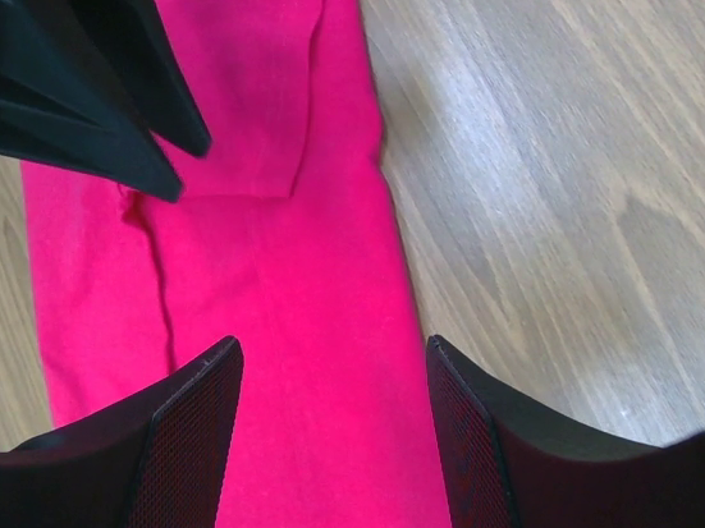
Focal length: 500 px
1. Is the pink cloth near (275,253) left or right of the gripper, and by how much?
My estimate is 35 mm left.
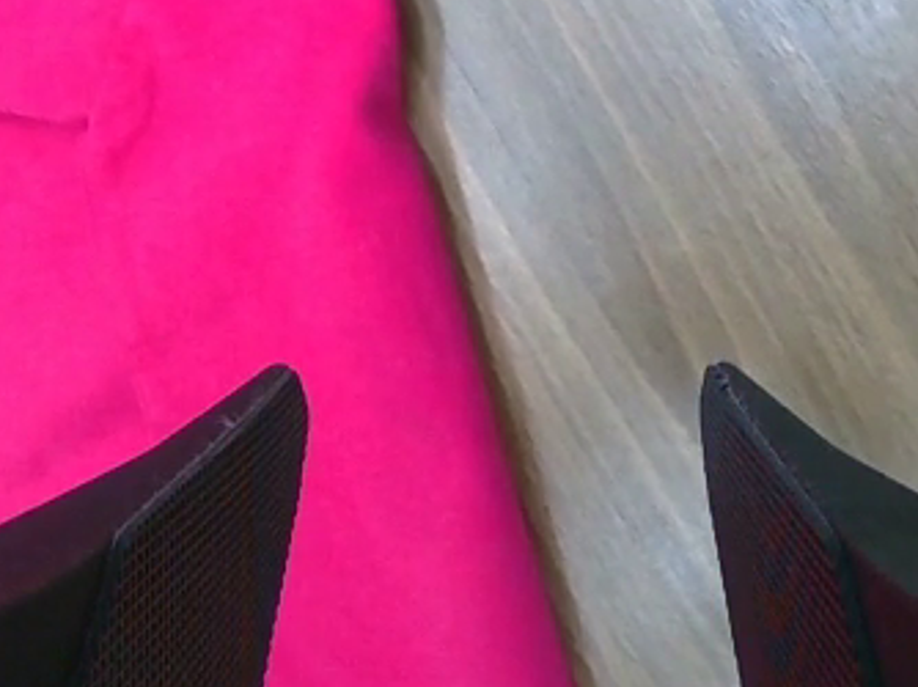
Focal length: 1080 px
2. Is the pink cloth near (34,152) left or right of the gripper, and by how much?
My estimate is 108 mm left.
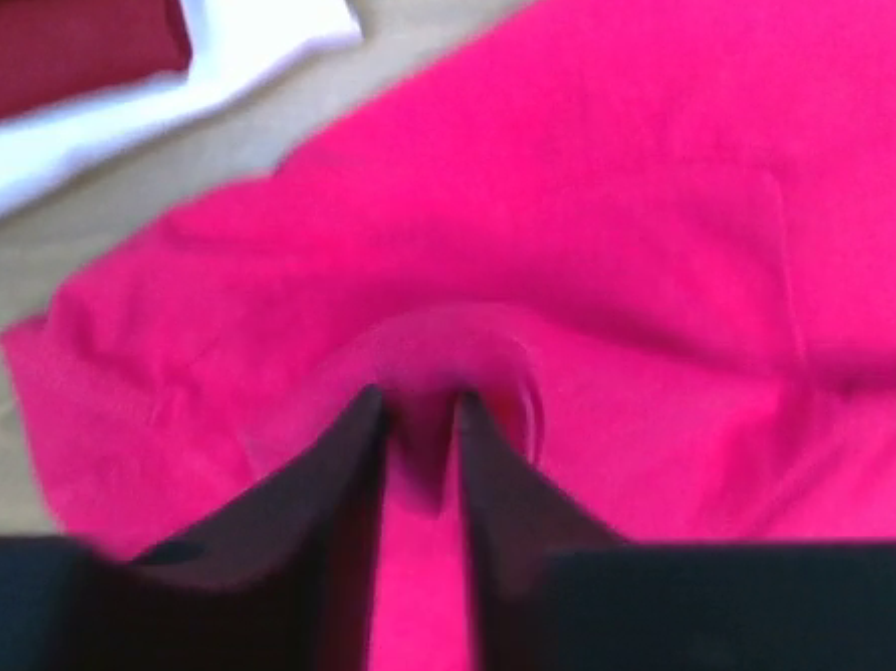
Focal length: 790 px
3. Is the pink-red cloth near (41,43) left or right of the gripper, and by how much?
My estimate is 91 mm left.
